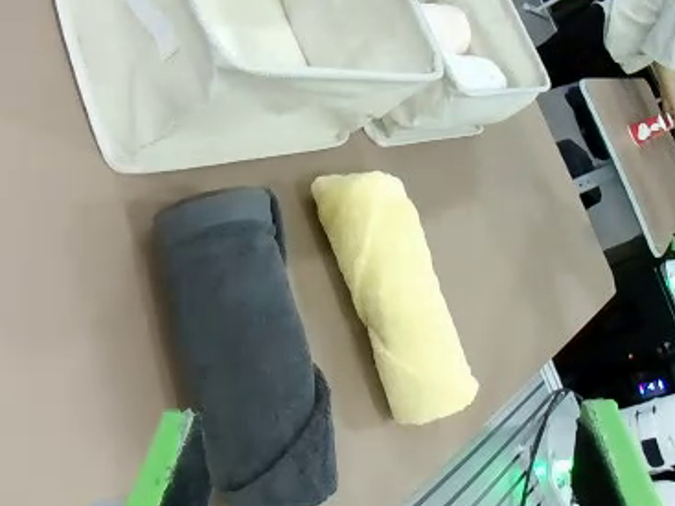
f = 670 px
The real width of the yellow towel near column 368, row 214 is roughly 7.1cm.
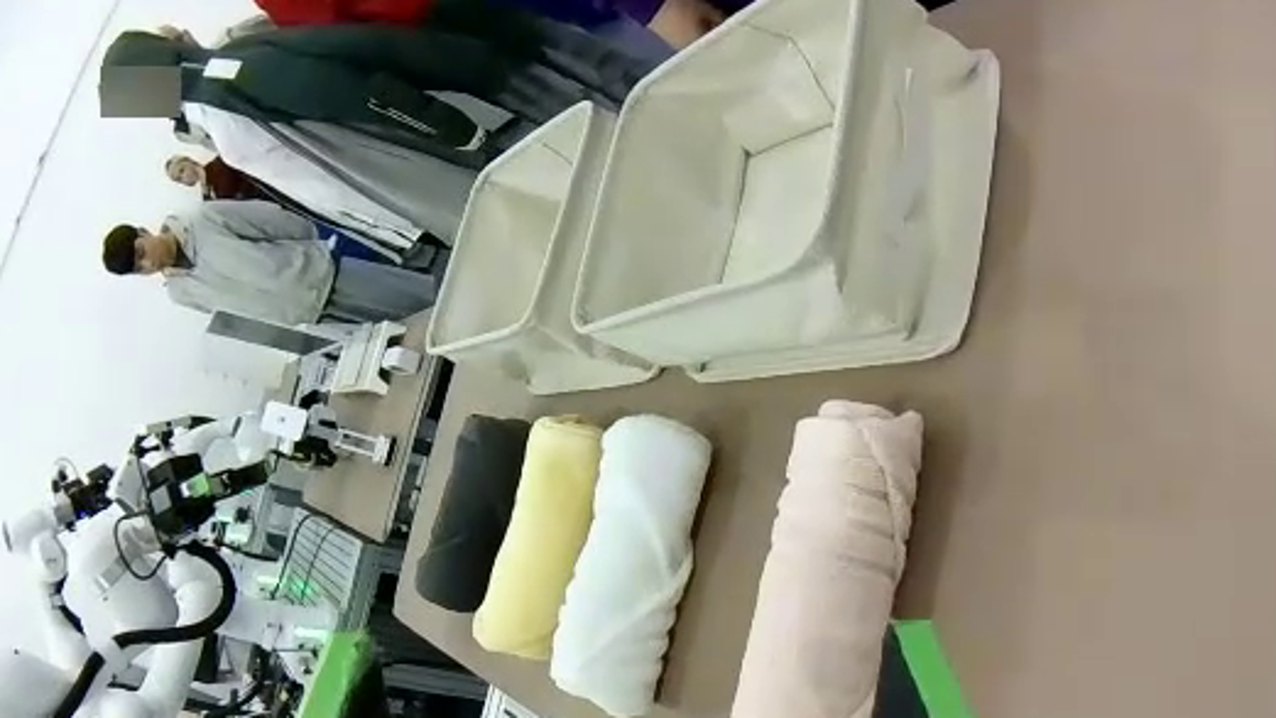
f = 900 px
The real width of the roll near column 633, row 567 is roughly 7.9cm.
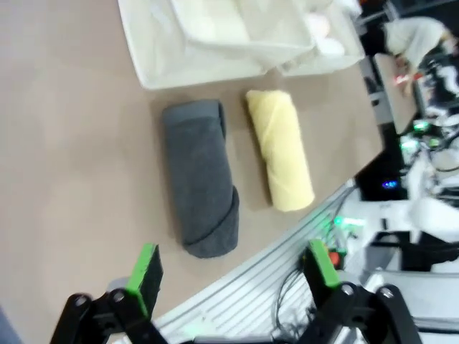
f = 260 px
The real width of the dark grey towel near column 206, row 198 is roughly 7.7cm.
